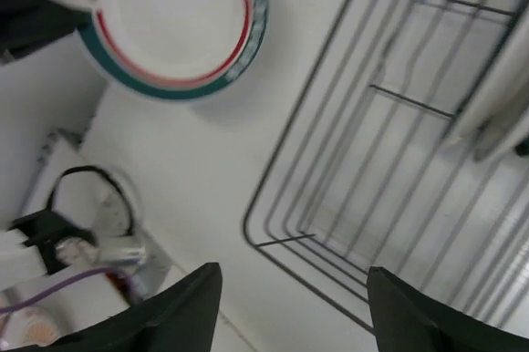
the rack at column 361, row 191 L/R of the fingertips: right
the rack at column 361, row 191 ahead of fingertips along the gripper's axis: 9.0 inches
